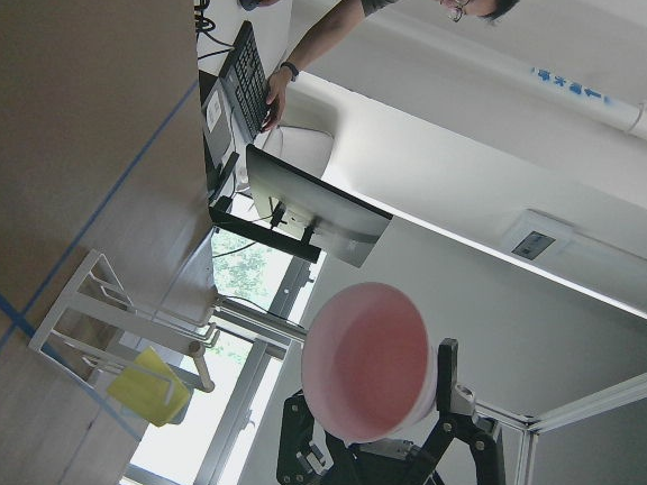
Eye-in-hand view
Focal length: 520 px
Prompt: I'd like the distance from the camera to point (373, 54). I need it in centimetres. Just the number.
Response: 240.1

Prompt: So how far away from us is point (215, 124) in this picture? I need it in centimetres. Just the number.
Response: 100.4

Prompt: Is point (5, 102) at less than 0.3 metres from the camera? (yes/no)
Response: No.

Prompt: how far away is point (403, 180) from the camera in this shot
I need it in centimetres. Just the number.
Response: 269.1

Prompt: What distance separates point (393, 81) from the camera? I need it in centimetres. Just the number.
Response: 235.8

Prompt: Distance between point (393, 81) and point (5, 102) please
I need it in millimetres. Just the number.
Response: 2122

